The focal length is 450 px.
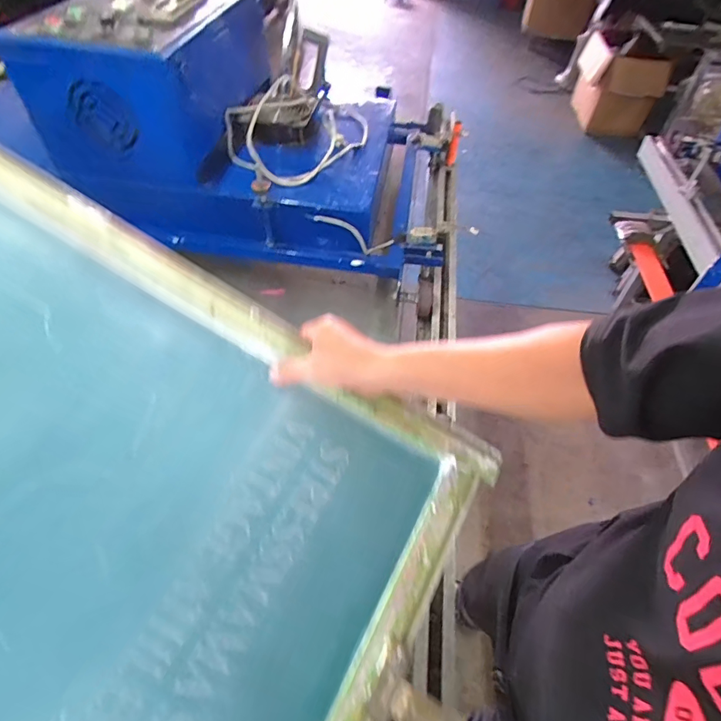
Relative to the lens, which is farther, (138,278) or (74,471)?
(138,278)

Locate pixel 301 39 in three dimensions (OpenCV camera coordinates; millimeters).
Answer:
(-131, -733, 1071)

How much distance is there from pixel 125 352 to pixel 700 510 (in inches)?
21.02

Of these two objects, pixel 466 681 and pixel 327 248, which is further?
pixel 466 681

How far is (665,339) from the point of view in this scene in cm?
30.9

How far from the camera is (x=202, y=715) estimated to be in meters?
0.395

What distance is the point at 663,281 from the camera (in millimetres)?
1394

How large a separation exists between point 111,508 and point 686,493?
489 millimetres

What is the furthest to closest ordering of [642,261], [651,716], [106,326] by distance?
[642,261]
[106,326]
[651,716]

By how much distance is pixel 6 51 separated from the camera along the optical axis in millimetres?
761

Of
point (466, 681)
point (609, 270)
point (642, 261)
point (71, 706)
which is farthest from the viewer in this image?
point (609, 270)

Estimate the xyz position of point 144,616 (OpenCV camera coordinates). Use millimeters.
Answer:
(-197, 236, 417)

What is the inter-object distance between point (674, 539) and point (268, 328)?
434mm

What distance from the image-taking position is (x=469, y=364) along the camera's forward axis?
444 millimetres

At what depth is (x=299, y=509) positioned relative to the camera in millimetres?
477

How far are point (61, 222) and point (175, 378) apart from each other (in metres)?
0.230

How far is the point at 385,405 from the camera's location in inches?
20.56

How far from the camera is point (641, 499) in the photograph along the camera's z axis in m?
1.474

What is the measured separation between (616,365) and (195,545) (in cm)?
42.9

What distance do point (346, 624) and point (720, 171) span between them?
1.659 m

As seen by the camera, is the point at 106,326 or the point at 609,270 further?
the point at 609,270

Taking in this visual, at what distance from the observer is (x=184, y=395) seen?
19.64 inches

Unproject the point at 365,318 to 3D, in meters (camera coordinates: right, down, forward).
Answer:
(0.014, -0.095, 1.036)
